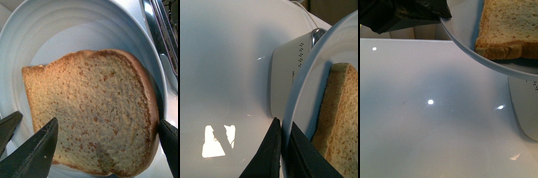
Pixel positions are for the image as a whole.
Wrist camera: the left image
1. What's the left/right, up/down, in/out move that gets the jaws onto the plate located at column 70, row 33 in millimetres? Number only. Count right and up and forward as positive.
[-35, 45, 88]
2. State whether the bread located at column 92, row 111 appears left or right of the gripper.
left
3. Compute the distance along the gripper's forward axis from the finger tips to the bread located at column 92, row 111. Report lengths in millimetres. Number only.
23
